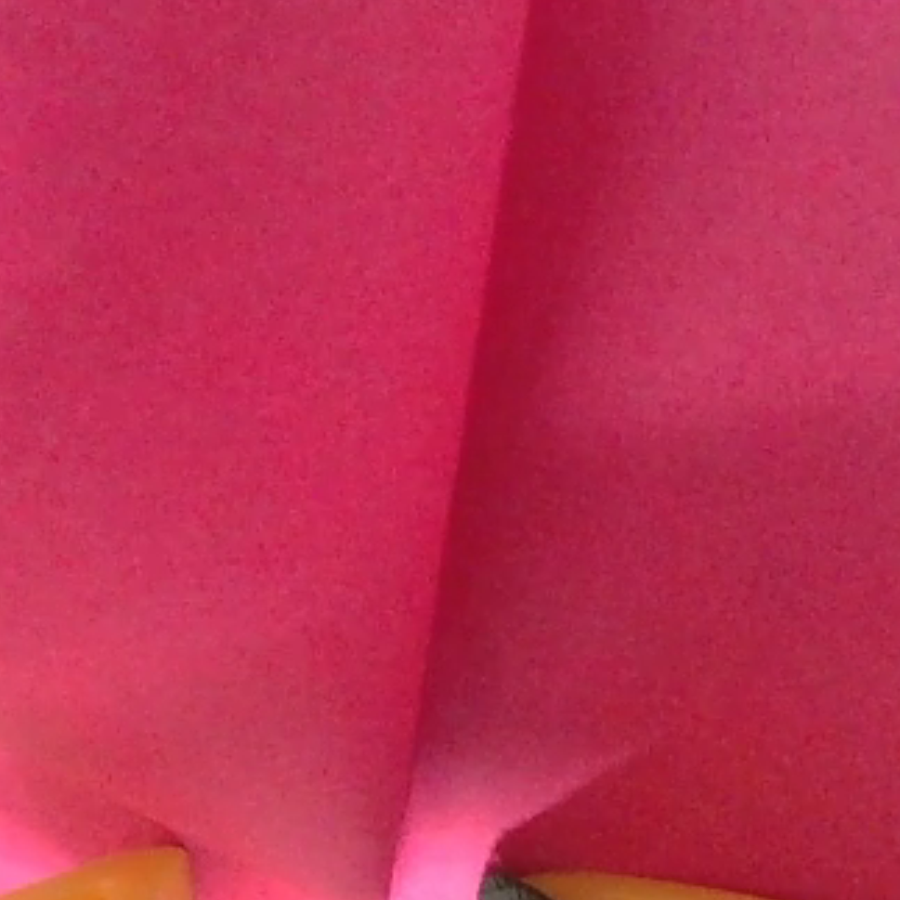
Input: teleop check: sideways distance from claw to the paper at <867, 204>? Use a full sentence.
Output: To be in line with the paper at <867, 204>, the fingertips should slide 2.6 centimeters right.
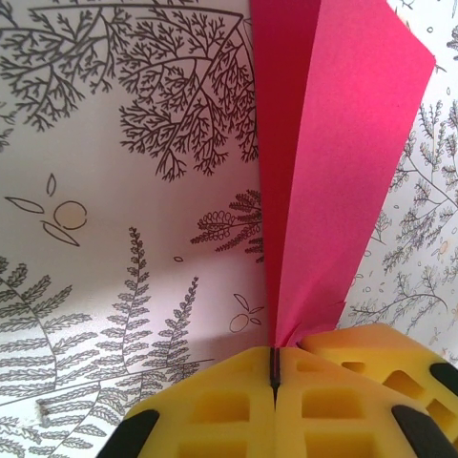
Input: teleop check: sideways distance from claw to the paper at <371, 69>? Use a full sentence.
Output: To be in line with the paper at <371, 69>, the fingertips should slide 3.5 centimeters right.
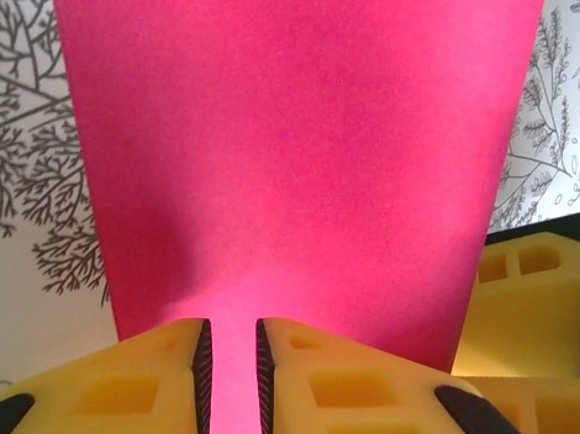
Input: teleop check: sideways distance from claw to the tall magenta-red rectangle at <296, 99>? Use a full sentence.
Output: To be in line with the tall magenta-red rectangle at <296, 99>, the fingertips should slide 1.2 centimeters right.
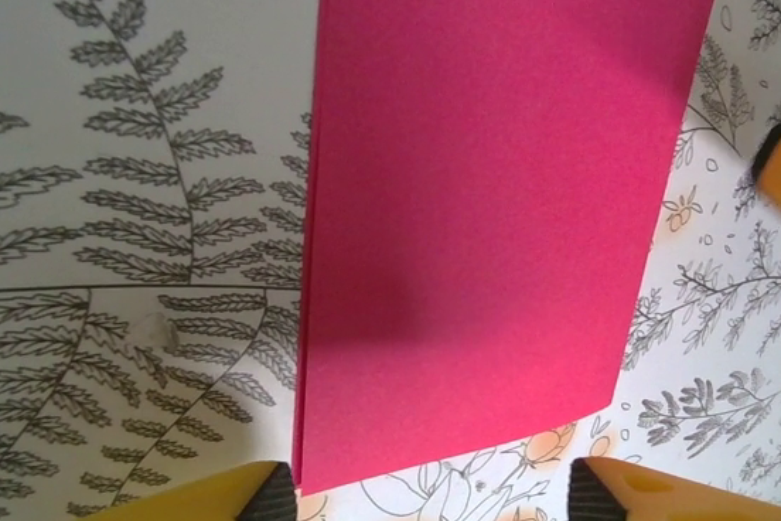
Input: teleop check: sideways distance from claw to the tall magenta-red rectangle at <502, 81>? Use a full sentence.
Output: To be in line with the tall magenta-red rectangle at <502, 81>, the fingertips should slide 1.3 centimeters right.
